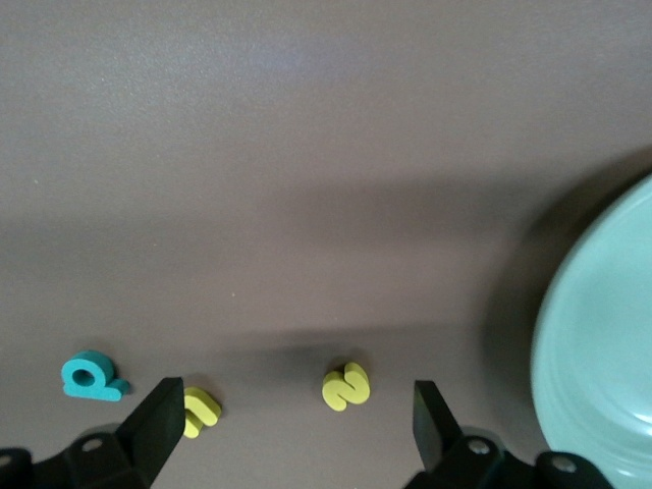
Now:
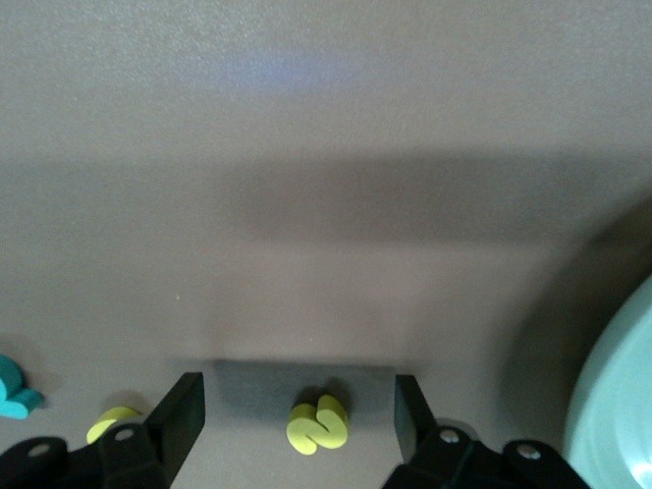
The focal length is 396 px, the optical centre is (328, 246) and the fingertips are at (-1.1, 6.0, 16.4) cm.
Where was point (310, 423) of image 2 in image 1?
[340, 384]
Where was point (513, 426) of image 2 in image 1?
[492, 366]
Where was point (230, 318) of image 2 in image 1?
[274, 306]
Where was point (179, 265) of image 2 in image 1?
[234, 270]
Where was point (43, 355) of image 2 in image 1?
[129, 350]
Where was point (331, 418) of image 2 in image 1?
[356, 378]
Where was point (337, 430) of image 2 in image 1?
[361, 387]
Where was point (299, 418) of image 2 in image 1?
[331, 381]
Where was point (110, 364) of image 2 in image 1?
[182, 353]
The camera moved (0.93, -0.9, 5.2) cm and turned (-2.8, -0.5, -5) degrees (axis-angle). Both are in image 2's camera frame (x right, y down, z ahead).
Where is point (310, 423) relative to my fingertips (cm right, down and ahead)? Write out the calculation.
Same point in image 1: (340, 384)
Lens distortion: small
With the camera's turn undone = (340, 384) rotated by (2.8, 0.5, 5) degrees = (332, 363)
Parallax in y = 363 - 423 = -60 px
Pixels from centre = 363 - 246 = 117 px
Depth = (focal length * move down - pixels from centre * move ahead) / parallax = (396 * (-0.9) - 117 * 5.2) / (-60) = (-356.4 - 608.4) / (-60) = -964.8 / (-60) = 16.1 cm
Right of the camera = (x - centre x) * depth / focal length = (310 - 328) * 16.1 / 396 = -0.7 cm
Down from the camera = (y - centre y) * depth / focal length = (423 - 246) * 16.1 / 396 = 7.2 cm
From the fingertips = (right, down, depth) - fingertips = (-0.7, 7.2, 16.1) - (-1.1, 6.0, 16.4) = (0.4, 1.2, -0.3) cm
Between the fingers? maybe
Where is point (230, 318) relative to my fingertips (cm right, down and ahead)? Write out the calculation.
Same point in image 1: (274, 306)
Lens distortion: small
With the camera's turn undone = (274, 306) rotated by (2.8, 0.5, 5) degrees = (274, 282)
Parallax in x = 274 - 230 = 44 px
Pixels from centre = 274 - 328 = -54 px
Depth = (focal length * move right - pixels from centre * move ahead) / parallax = (396 * 0.93 - (-54) * 5.2) / 44 = (368.28 - (-280.8)) / 44 = 649.08 / 44 = 14.8 cm
Right of the camera = (x - centre x) * depth / focal length = (230 - 328) * 14.8 / 396 = -3.7 cm
Down from the camera = (y - centre y) * depth / focal length = (318 - 246) * 14.8 / 396 = 2.7 cm
From the fingertips = (right, down, depth) - fingertips = (-3.7, 2.7, 14.8) - (-1.1, 6.0, 16.4) = (-2.6, -3.3, -1.6) cm
Between the fingers? no
